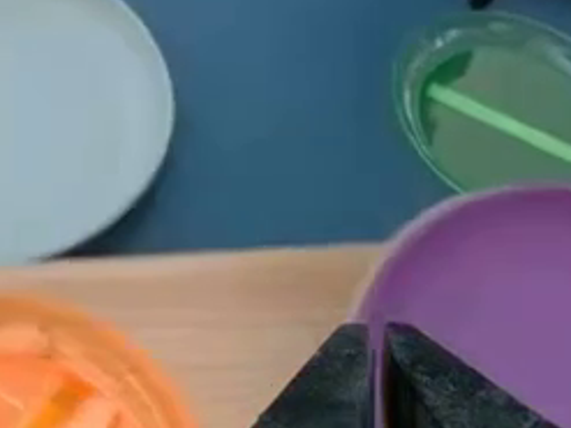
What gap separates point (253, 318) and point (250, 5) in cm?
22.6

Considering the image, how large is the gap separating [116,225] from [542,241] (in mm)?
192

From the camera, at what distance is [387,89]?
43.6 cm

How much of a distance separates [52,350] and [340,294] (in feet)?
0.376

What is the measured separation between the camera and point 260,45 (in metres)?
0.436

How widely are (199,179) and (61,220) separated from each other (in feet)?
0.243

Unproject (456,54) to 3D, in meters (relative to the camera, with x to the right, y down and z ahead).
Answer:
(0.106, -0.098, 0.461)

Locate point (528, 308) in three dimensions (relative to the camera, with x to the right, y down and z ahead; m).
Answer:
(0.101, 0.039, 0.306)

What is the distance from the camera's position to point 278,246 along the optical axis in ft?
1.193

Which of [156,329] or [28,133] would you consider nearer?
[156,329]

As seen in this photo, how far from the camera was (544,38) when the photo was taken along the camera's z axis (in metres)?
0.482

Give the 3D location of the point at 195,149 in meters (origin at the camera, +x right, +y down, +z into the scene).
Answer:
(-0.046, -0.033, 0.388)

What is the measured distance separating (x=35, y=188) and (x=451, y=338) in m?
0.198

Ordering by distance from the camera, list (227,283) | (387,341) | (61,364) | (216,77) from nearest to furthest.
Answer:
1. (387,341)
2. (61,364)
3. (227,283)
4. (216,77)

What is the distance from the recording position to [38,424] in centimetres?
25.8

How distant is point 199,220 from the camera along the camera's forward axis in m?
0.364

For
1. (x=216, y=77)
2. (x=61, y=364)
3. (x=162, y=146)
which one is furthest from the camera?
(x=216, y=77)

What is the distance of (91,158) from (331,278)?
0.133m

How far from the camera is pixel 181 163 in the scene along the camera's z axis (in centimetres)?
38.2

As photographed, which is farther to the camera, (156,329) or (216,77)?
(216,77)

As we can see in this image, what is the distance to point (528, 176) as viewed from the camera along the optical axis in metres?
0.419

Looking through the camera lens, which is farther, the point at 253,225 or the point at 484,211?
the point at 253,225

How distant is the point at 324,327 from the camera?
0.984ft
